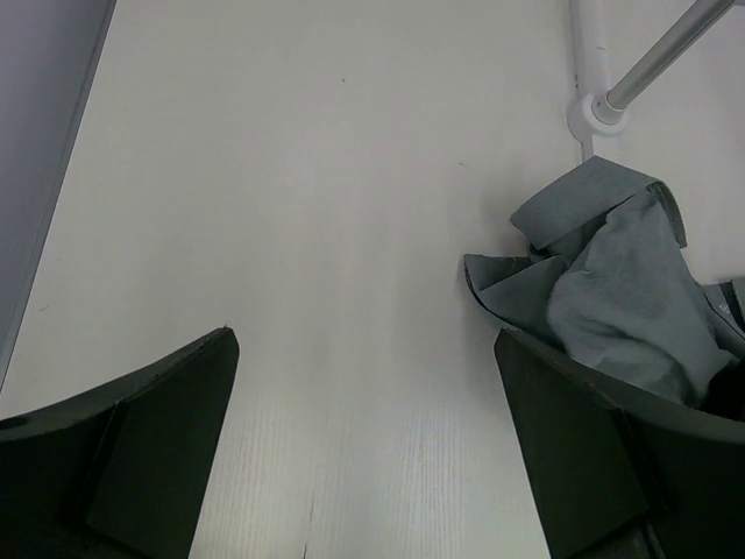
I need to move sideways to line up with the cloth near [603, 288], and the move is 17 cm to the right.
